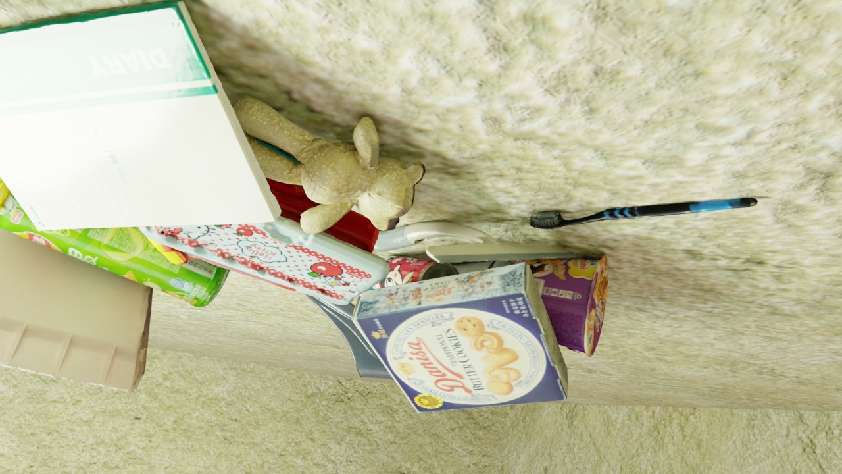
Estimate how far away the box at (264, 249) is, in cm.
49.9
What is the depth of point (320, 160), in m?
0.418
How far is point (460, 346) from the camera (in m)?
0.621
